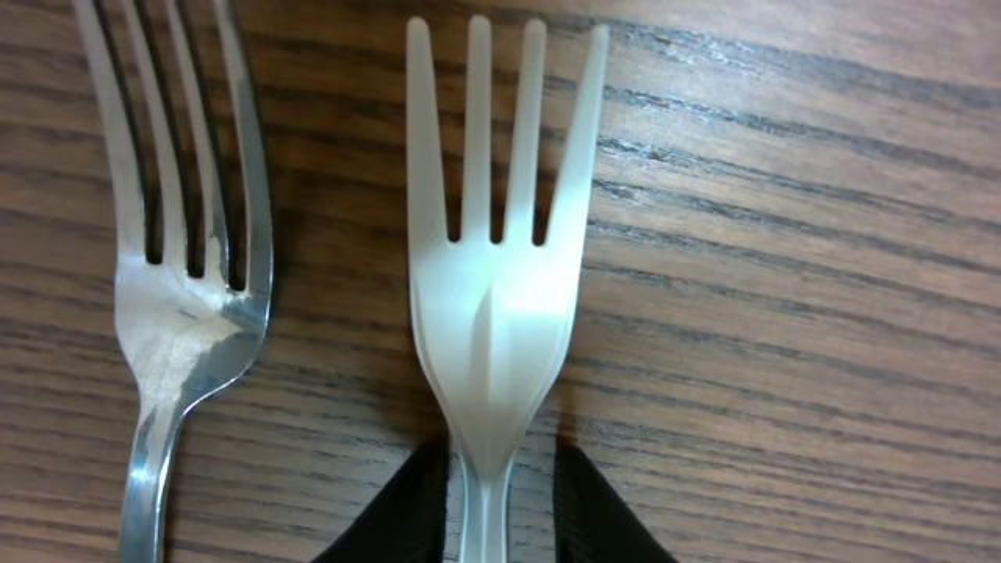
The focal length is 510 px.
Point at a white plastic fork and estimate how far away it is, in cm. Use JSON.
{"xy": [491, 290], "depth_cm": 8.0}
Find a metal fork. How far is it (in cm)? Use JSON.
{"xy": [190, 319], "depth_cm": 8.3}
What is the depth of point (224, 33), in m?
0.07
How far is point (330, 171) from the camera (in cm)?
7.7
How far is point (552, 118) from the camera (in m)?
0.07
